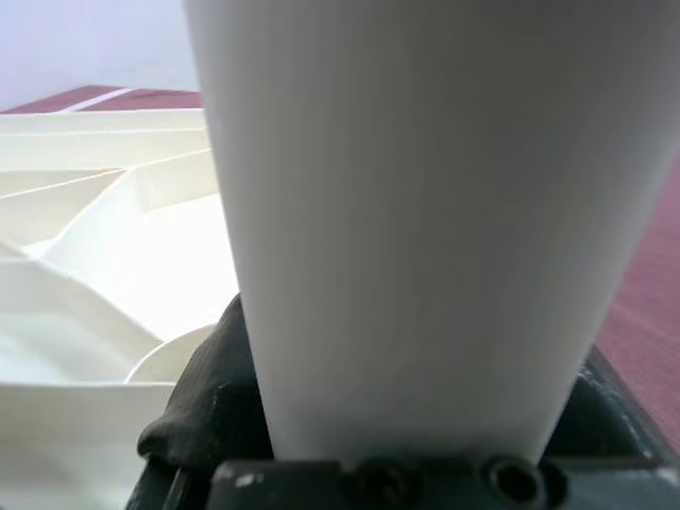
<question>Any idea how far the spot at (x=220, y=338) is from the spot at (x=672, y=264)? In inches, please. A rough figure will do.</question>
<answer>~9 inches.</answer>
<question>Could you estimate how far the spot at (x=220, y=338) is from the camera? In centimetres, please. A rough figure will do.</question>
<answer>~7 centimetres.</answer>
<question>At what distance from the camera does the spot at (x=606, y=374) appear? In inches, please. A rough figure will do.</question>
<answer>~3 inches.</answer>
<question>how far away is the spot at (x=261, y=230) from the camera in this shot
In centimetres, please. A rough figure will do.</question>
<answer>~6 centimetres.</answer>
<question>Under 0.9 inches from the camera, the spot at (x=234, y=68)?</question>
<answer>No.</answer>
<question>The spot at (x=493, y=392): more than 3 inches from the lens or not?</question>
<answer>No.</answer>
